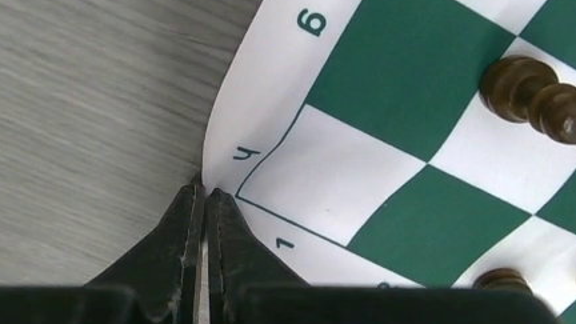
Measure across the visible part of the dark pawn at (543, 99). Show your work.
Actual size ≈ 1.3 cm
Edges: (532, 126), (554, 73)
Size in the image = √((554 - 532)² + (126 - 73)²) = 57 px
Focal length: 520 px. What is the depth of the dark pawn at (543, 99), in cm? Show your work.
Depth = focal length × actual size / size in the image = 520 × 1.3 / 57 = 11.9 cm
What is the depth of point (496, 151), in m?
0.137
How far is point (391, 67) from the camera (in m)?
0.127
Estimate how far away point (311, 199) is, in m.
0.146
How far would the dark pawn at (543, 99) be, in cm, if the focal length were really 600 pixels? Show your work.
Depth = focal length × actual size / size in the image = 600 × 1.3 / 57 = 13.7 cm
